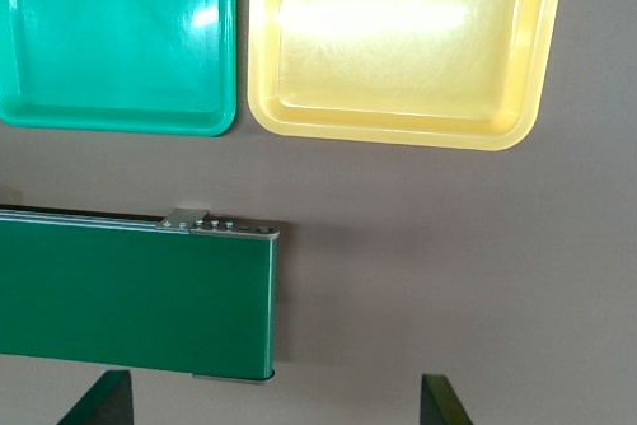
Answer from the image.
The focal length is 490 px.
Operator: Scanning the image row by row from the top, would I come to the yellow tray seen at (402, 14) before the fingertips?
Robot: yes
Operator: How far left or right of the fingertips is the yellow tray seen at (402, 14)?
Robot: 9.6 cm right
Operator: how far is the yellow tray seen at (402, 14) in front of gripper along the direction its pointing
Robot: 31.2 cm
